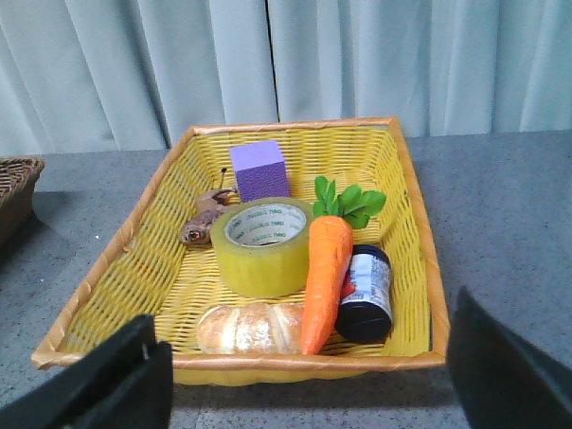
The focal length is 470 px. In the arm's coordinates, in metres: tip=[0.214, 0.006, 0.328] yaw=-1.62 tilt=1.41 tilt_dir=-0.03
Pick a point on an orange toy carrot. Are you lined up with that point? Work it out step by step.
Orange toy carrot: pixel (347, 212)
Going straight down, the gripper lands: below the picture
Gap right in the picture ≈ 0.029 m
Gap up in the picture ≈ 0.305 m
Picture right, in the arm's axes = (cos(yaw), sin(yaw)) = (cos(-1.62), sin(-1.62)) = (-0.049, -0.999)
Picture up, in the arm's axes = (-sin(yaw), cos(yaw)) = (0.999, -0.049)
Move = gap right · picture right + gap up · picture up = 0.029 · (-0.049, -0.999) + 0.305 · (0.999, -0.049) = (0.303, -0.044) m
Target = tip + move = (0.214, 0.006) + (0.303, -0.044) = (0.517, -0.038) m
Length of the move = √(0.303² + (-0.044)²) = 0.306 m
Lined up (within 0.02 m)? 0.306 ≥ 0.02, so no
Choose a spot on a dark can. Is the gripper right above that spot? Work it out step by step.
Dark can: pixel (366, 310)
Going straight down, the gripper lands: below the picture
Gap right in the picture ≈ 0.032 m
Gap up in the picture ≈ 0.196 m
Picture right, in the arm's axes = (cos(yaw), sin(yaw)) = (cos(-1.62), sin(-1.62)) = (-0.049, -0.999)
Picture up, in the arm's axes = (-sin(yaw), cos(yaw)) = (0.999, -0.049)
Move = gap right · picture right + gap up · picture up = 0.032 · (-0.049, -0.999) + 0.196 · (0.999, -0.049) = (0.194, -0.042) m
Target = tip + move = (0.214, 0.006) + (0.194, -0.042) = (0.408, -0.036) m
Length of the move = √(0.194² + (-0.042)²) = 0.198 m
Lined up (within 0.02 m)? 0.198 ≥ 0.02, so no
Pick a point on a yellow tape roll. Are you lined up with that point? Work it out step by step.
Yellow tape roll: pixel (273, 250)
Going straight down, the gripper lands: below the picture
Gap right in the picture ≈ -0.042 m
Gap up in the picture ≈ 0.267 m
Picture right, in the arm's axes = (cos(yaw), sin(yaw)) = (cos(-1.62), sin(-1.62)) = (-0.049, -0.999)
Picture up, in the arm's axes = (-sin(yaw), cos(yaw)) = (0.999, -0.049)
Move = gap right · picture right + gap up · picture up = -0.042 · (-0.049, -0.999) + 0.267 · (0.999, -0.049) = (0.269, 0.029) m
Target = tip + move = (0.214, 0.006) + (0.269, 0.029) = (0.483, 0.035) m
Length of the move = √(0.269² + 0.029²) = 0.271 m
Lined up (within 0.02 m)? 0.271 ≥ 0.02, so no
